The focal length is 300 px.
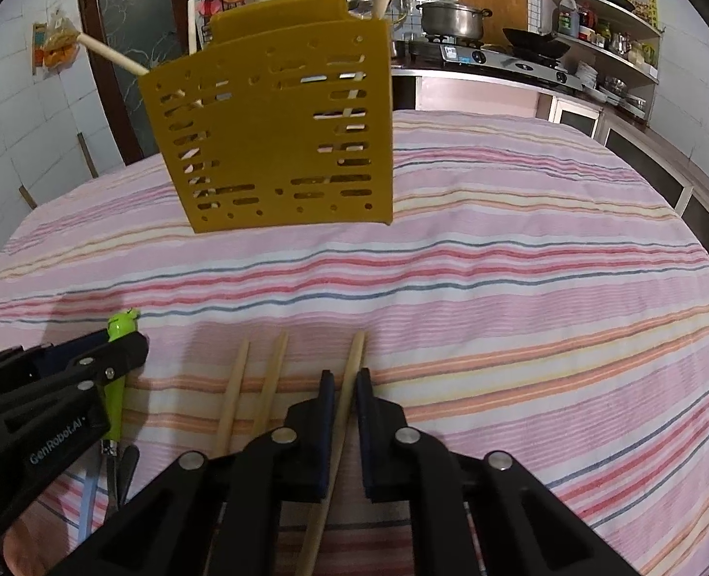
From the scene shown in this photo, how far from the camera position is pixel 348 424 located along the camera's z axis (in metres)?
0.111

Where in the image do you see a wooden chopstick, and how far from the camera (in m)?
(349, 369), 0.126 m

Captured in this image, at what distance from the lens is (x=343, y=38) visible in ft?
0.374

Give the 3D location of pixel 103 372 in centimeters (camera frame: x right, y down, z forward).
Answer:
(-11.1, 3.6, 9.6)

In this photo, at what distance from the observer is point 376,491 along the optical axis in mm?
64

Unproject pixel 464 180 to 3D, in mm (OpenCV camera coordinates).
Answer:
(90, -87, 224)

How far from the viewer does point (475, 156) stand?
0.837ft

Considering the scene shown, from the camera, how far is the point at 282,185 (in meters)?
0.180

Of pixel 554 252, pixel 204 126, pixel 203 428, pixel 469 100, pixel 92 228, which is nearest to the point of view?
pixel 203 428

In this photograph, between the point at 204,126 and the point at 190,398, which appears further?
the point at 204,126

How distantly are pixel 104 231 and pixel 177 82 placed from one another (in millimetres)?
190

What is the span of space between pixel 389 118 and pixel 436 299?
10.1 cm

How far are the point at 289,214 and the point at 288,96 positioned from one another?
0.081 m

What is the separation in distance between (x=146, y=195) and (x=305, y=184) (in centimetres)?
20.9

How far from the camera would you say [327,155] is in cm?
16.5

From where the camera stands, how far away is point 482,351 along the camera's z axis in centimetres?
12.8

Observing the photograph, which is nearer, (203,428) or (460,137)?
(203,428)

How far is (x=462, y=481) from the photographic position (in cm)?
6.3
